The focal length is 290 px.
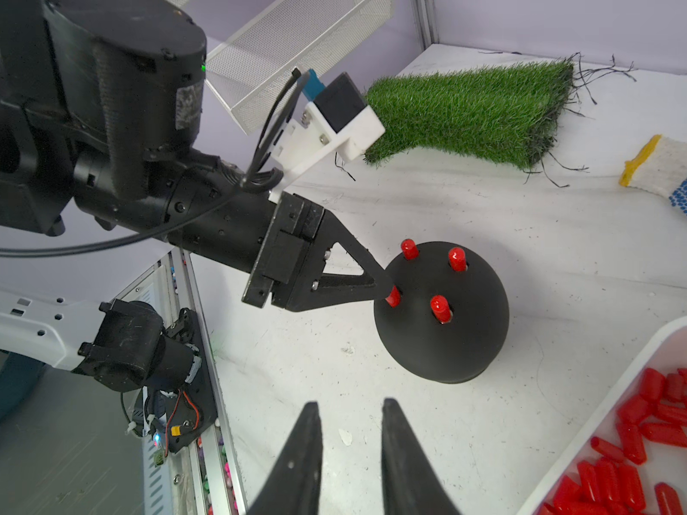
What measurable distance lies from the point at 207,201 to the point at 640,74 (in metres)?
0.561

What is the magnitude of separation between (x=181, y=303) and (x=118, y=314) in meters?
0.202

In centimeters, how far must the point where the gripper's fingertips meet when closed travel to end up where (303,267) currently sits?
10.0

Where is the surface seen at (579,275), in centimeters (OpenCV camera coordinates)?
(24.0, 1.7, 29.2)

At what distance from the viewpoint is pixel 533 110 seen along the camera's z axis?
349mm

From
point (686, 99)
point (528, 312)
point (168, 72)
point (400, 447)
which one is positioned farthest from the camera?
point (686, 99)

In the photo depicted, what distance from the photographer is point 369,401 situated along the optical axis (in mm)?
316

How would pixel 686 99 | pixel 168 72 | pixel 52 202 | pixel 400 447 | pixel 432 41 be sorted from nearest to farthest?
pixel 400 447 < pixel 168 72 < pixel 52 202 < pixel 686 99 < pixel 432 41

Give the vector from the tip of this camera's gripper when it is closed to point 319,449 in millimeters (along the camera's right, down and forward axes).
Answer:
(-9, 3, -11)

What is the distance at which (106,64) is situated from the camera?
0.361 ft

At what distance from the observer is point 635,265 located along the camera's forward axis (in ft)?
0.905

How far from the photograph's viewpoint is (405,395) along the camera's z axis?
0.999 ft

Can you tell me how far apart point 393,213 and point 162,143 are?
0.341 metres

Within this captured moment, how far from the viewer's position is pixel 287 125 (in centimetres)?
19.4

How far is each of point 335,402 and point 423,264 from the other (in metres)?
0.191

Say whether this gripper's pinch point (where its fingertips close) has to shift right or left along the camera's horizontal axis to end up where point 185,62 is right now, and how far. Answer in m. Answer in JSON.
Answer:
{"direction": "left", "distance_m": 0.068}

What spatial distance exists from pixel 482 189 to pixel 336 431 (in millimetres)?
339

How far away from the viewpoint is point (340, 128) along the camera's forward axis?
0.189 meters

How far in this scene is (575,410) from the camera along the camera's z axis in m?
0.243

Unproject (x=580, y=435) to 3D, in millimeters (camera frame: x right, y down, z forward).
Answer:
(153, 107, 186)

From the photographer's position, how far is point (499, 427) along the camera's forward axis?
0.258 metres

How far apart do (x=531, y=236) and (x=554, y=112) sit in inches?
6.49

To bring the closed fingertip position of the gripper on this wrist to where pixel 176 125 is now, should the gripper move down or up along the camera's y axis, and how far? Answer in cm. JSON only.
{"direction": "up", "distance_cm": 10.8}

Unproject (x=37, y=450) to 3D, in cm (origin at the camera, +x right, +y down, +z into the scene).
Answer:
(-51.3, 30.2, 49.5)

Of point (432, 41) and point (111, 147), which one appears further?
point (432, 41)

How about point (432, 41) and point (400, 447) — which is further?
point (432, 41)
